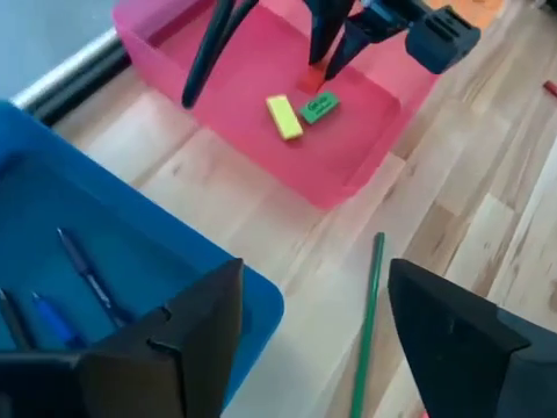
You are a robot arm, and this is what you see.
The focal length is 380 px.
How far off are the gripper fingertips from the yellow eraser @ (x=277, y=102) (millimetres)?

298 millimetres

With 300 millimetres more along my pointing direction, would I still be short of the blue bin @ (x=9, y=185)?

no

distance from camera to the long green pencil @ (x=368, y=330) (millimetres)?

319 millimetres

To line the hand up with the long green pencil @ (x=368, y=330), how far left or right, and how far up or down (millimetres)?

right by 56 millimetres; down by 147 millimetres

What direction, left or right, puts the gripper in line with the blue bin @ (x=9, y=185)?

left

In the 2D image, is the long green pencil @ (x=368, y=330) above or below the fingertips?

below

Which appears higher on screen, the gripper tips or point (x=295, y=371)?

the gripper tips

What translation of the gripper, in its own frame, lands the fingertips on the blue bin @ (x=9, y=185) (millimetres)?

left by 238 millimetres; down by 27 millimetres; forward by 195 millimetres

